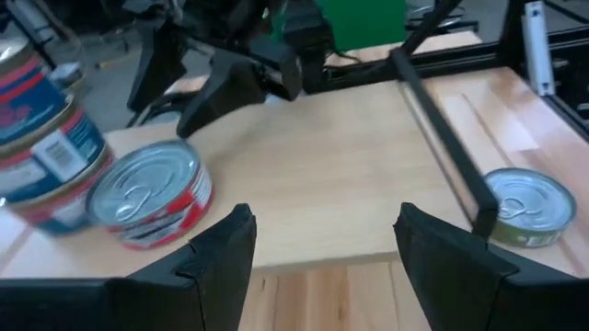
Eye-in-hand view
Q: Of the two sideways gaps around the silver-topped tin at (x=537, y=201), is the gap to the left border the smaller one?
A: No
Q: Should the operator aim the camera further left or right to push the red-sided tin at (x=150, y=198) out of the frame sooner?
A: Right
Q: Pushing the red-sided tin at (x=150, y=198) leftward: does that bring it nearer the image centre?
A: No
